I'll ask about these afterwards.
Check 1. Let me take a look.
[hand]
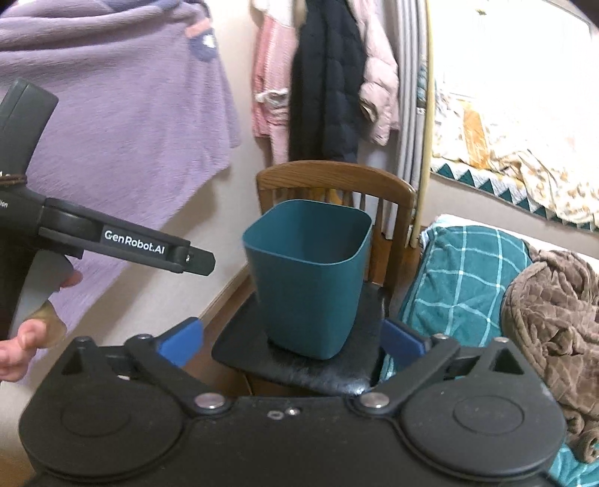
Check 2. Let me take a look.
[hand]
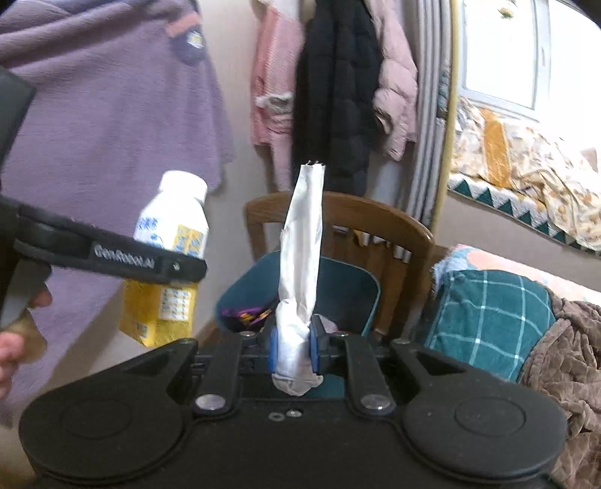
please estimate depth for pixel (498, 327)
0.461 m
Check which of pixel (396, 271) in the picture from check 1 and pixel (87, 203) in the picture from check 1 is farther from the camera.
pixel (396, 271) in the picture from check 1
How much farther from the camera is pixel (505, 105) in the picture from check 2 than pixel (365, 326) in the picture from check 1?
0.651 m
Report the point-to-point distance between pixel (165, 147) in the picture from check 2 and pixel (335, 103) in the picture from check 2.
0.553 m
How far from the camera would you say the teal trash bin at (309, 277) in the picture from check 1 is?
0.449 m
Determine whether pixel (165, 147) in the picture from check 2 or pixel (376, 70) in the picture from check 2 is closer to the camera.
pixel (165, 147) in the picture from check 2
